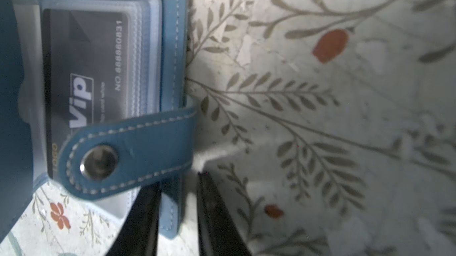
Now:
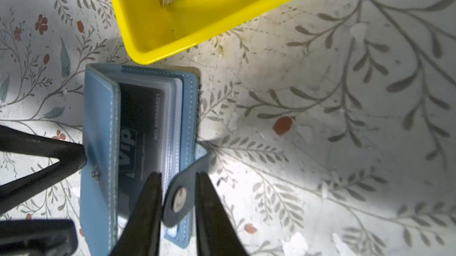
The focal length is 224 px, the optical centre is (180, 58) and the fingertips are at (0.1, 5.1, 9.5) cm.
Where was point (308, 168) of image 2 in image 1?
[376, 113]
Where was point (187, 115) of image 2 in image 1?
[172, 50]
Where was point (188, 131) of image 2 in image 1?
[173, 75]
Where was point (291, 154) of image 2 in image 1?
[345, 93]
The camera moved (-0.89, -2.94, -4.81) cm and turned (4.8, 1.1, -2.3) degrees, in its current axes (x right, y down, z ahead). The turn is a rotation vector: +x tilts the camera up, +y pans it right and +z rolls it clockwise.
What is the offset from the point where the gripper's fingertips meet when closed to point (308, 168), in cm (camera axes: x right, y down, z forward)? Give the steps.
Match in image 1: (376, 113)
Lens distortion: small
Corrected for the turn = (376, 113) rotated by (-4.8, -1.1, 2.3) degrees = (371, 140)
Disparity in x = 371 - 308 = 63 px
Pixels from centre = 371 - 180 = 191 px
Depth = (focal length × move right - pixels from centre × move ahead) / disparity = (224 × (-0.89) - 191 × (-4.81)) / 63 = (-199.36 - (-918.71)) / 63 = 719.35 / 63 = 11.4 cm
Right of the camera ≈ 6.5 cm
Down from the camera ≈ 5.2 cm
From the fingertips = (right, down, depth) - fingertips = (6.5, 5.2, 11.4) - (0.1, 5.1, 9.5) = (6.4, 0.1, 1.9) cm
Would closing now pinch that exact spot? no
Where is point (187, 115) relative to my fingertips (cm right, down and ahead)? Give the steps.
Match in image 1: (172, 50)
Lens distortion: small, but non-square pixels can throw off triangulation
Depth by eye ≈ 13.3 cm
Right of the camera ≈ 0.4 cm
Down from the camera ≈ 3.1 cm
From the fingertips = (right, down, depth) - fingertips = (0.4, 3.1, 13.3) - (0.1, 5.1, 9.5) = (0.3, -2.0, 3.8) cm
Would closing now pinch that exact spot? no
